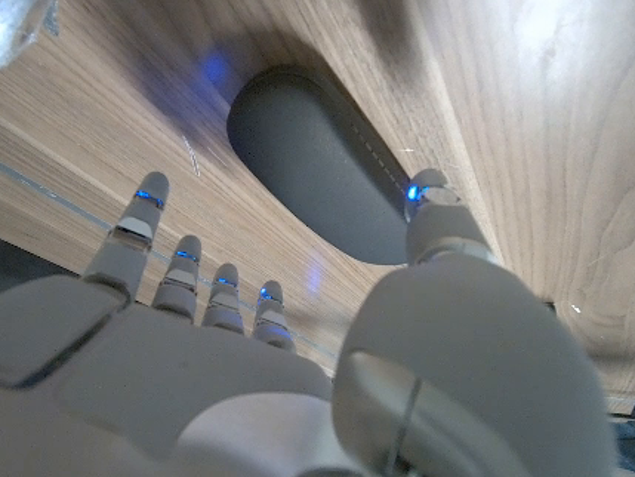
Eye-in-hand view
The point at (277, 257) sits 13.4 inches from the camera.
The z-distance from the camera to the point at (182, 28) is 6.1 inches.
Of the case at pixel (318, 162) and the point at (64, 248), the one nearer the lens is the case at pixel (318, 162).
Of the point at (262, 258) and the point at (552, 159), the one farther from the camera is the point at (262, 258).
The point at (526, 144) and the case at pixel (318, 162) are 4.2 inches apart.
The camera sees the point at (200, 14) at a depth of 5.8 inches.
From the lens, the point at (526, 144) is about 7.1 inches away.
